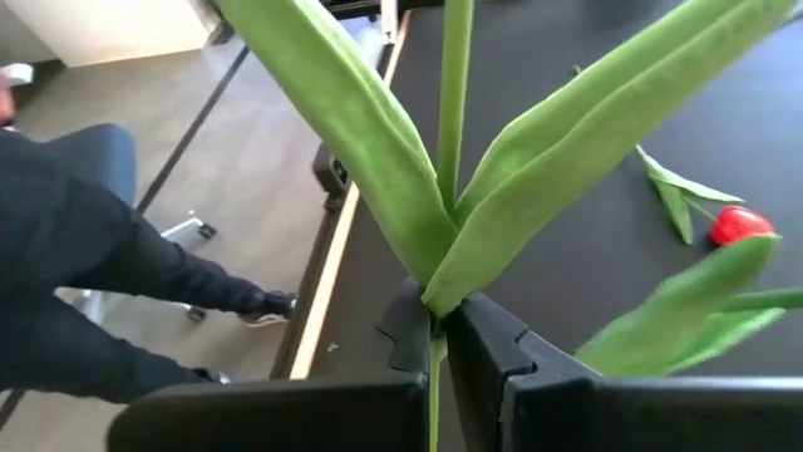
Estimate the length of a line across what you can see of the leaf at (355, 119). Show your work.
Physical size ≈ 1.9 cm
Endpoints: (325, 142), (392, 94)
Size in pixels = sqrt((392 - 325)^2 + (142 - 94)^2) = 82 px
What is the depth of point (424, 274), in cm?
9.8
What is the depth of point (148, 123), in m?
2.532
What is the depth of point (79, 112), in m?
2.852
